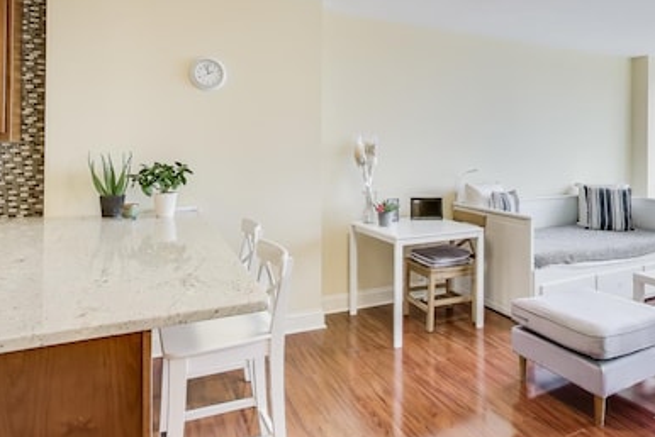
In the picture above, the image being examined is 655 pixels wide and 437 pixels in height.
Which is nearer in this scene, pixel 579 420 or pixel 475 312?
pixel 579 420

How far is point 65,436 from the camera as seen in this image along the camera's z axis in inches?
48.0

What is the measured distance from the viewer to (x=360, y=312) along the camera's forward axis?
12.9ft

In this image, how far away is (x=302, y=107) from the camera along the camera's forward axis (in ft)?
11.5

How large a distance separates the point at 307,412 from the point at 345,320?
4.28 feet

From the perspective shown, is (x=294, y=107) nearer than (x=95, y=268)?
No

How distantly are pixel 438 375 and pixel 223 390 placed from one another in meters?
1.17

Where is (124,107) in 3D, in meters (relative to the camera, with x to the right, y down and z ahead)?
(-1.17, -0.67, 3.18)

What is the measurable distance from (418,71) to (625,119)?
2.73 meters

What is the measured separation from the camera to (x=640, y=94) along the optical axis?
4947 millimetres

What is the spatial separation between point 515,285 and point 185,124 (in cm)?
254

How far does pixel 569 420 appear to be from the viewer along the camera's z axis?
221cm

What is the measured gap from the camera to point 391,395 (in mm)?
2618

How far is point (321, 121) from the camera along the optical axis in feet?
11.9

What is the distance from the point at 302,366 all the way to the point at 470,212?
184 cm

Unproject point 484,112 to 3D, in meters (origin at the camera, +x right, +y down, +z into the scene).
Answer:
(1.46, -0.99, 4.38)

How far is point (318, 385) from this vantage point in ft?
9.16

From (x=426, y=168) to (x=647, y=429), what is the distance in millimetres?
2606

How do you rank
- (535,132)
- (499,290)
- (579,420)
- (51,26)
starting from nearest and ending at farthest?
(579,420)
(51,26)
(499,290)
(535,132)

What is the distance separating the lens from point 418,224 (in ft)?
12.2

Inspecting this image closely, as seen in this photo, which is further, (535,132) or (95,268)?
(535,132)

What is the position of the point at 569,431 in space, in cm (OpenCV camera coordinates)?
(109, 96, 213)

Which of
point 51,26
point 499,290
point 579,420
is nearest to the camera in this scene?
point 579,420
